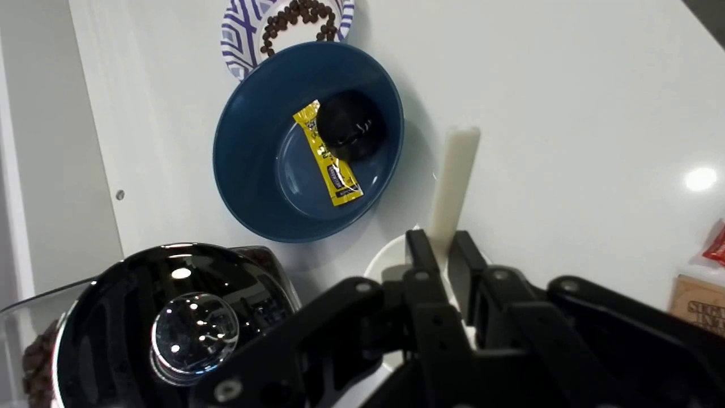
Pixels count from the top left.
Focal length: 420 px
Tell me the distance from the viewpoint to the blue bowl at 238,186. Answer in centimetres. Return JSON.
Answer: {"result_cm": 38.7}
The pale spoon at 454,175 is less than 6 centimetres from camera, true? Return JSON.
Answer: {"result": false}
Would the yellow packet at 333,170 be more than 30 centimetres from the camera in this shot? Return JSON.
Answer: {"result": true}
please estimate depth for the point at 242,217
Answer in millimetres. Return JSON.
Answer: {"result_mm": 358}
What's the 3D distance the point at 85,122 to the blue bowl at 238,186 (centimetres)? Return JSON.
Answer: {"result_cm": 29.5}
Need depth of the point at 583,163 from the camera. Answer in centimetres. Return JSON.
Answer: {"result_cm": 33.4}
